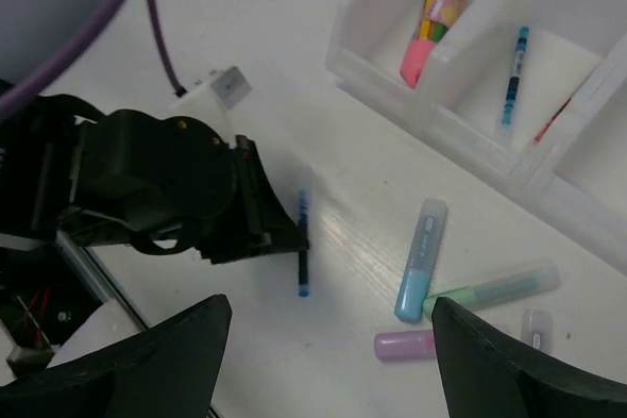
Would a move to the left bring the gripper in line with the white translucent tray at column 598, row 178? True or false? False
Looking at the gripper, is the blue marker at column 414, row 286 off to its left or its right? Right
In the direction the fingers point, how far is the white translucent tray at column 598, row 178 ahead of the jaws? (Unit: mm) Approximately 216 mm
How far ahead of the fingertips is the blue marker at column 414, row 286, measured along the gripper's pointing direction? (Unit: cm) Approximately 13.9 cm
